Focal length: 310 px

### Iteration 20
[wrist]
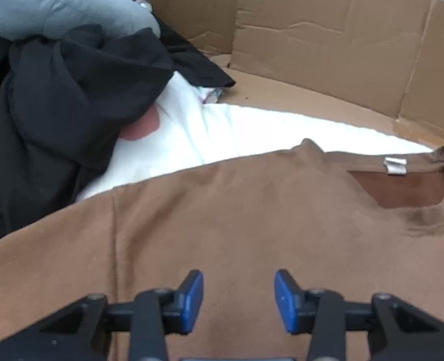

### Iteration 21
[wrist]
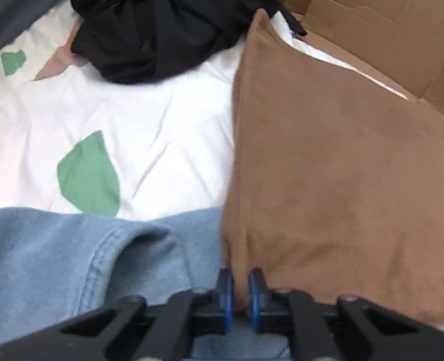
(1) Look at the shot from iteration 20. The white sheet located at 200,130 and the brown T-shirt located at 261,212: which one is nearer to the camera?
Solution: Closer: the brown T-shirt
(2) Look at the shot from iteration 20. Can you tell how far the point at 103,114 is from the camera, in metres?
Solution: Approximately 0.218 m.
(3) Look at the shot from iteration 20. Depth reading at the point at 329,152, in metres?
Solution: Its depth is about 0.296 m.
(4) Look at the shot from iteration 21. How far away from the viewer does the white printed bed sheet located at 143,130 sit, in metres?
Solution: It's roughly 0.237 m from the lens.
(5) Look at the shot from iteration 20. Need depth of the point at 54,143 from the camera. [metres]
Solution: Somewhere near 0.206 m.
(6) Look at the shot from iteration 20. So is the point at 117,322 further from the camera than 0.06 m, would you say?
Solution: Yes
